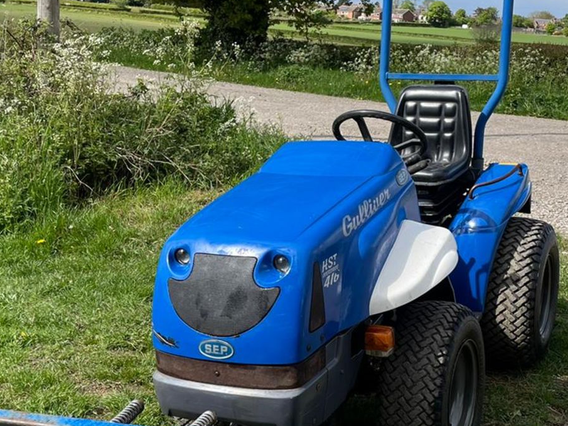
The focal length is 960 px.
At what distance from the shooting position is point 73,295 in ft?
18.1

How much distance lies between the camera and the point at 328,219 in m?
3.04

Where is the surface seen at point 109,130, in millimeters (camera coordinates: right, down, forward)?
(-1349, -637, 7561)

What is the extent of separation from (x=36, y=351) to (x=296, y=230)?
88.8 inches

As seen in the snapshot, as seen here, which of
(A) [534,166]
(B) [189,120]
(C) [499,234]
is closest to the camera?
(C) [499,234]

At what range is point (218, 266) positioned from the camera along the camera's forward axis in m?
2.90

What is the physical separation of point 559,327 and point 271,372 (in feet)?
9.65

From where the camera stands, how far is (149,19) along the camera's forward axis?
114 ft

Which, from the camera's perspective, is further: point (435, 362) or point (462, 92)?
point (462, 92)

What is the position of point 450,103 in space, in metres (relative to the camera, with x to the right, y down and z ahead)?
(0.83, -0.55, 4.77)

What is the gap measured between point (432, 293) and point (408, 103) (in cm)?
125

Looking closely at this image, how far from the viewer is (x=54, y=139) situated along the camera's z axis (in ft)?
23.4

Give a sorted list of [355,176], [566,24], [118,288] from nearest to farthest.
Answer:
[355,176] → [118,288] → [566,24]

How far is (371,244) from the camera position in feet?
10.7

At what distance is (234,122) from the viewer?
8.49 m

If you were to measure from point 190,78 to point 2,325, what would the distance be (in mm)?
3439

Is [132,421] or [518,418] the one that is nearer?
[132,421]

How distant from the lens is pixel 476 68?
55.0 ft

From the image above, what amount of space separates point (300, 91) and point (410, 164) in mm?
13275

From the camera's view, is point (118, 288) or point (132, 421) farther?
point (118, 288)

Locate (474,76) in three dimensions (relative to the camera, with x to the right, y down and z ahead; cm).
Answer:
(98, -70, 493)

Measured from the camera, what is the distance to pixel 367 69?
18554 mm

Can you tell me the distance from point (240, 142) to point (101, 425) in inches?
229
